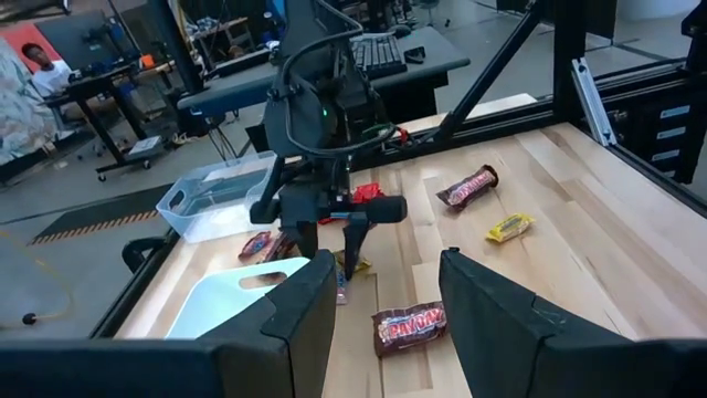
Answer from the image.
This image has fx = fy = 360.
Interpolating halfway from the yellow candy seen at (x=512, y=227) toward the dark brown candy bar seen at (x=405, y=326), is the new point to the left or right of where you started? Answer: Left
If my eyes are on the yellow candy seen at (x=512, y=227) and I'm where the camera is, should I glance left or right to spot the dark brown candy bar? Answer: Left
